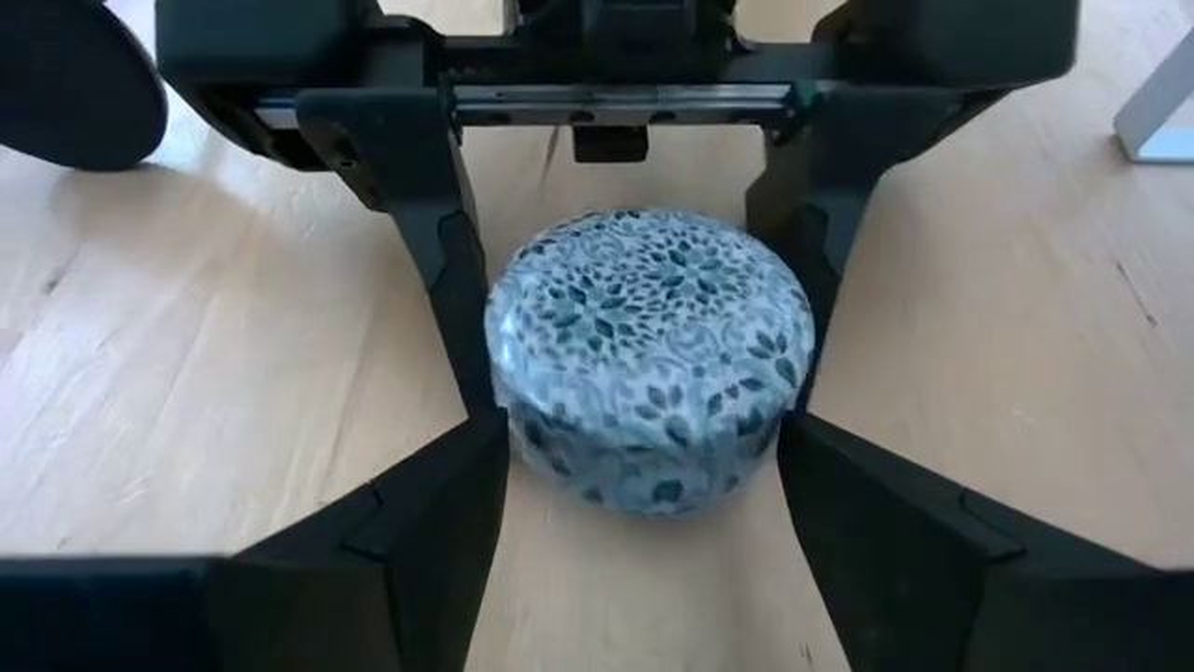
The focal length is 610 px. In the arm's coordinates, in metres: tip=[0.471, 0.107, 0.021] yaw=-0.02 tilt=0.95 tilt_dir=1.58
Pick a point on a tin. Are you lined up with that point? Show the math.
Tin: at (650, 355)
Where the gripper would land if lowered straight down: (652, 434)
Offset right in the picture: about 0.000 m
Offset up in the picture: about 0.008 m
Picture right, in the arm's axes = (cos(yaw), sin(yaw)) = (cos(-0.02), sin(-0.02)) = (1.000, -0.020)
Picture up, in the arm's axes = (-sin(yaw), cos(yaw)) = (0.020, 1.000)
Move = offset right * picture right + offset up * picture up = 0.000 * (1.000, -0.020) + 0.008 * (0.020, 1.000) = (0.000, 0.008) m
Target = tip + move = (0.471, 0.107) + (0.000, 0.008) = (0.471, 0.115) m
Length of the move = sqrt(0.000^2 + 0.008^2) = 0.008 m
Lined up (within 0.02 m)? 0.008 < 0.02, so yes
